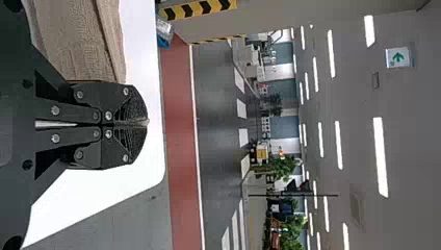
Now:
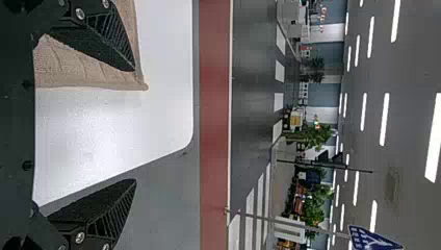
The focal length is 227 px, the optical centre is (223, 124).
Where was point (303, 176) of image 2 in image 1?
[276, 209]
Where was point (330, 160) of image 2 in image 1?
[298, 189]
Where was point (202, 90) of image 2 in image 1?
[168, 131]
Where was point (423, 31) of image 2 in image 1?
[354, 69]
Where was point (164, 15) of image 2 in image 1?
[137, 74]
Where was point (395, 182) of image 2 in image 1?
[358, 202]
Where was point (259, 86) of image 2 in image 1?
[223, 124]
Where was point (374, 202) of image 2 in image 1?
[345, 225]
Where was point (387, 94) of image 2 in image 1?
[337, 122]
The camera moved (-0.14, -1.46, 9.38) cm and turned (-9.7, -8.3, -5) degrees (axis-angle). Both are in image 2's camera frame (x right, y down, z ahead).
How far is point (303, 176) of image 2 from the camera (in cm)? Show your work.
Match in image 1: (276, 209)
Lens distortion: small
With the camera's turn undone = (276, 209) rotated by (9.7, 8.3, 5) degrees = (302, 176)
Shift in x = 302 - 303 = -1 px, too small to triangulate
Estimated depth ≈ 1346.0 cm
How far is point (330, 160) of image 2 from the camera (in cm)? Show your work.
Match in image 1: (298, 189)
Lens distortion: small
With the camera's turn undone = (298, 189) rotated by (9.7, 8.3, 5) degrees = (328, 159)
Shift in x = 328 - 330 = -2 px, too small to triangulate
Estimated depth ≈ 604.3 cm
